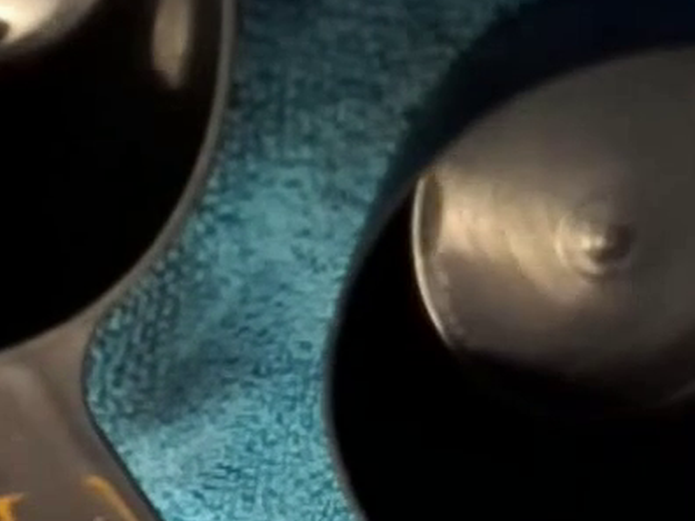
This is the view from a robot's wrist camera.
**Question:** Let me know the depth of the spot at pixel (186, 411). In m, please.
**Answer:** That's 0.195 meters.

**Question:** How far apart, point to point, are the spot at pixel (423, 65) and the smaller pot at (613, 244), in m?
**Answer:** My estimate is 0.040 meters.

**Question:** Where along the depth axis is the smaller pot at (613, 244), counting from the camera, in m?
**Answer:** The camera is 0.182 meters from the smaller pot at (613, 244).

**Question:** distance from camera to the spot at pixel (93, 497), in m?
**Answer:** Estimated at 0.151 meters.

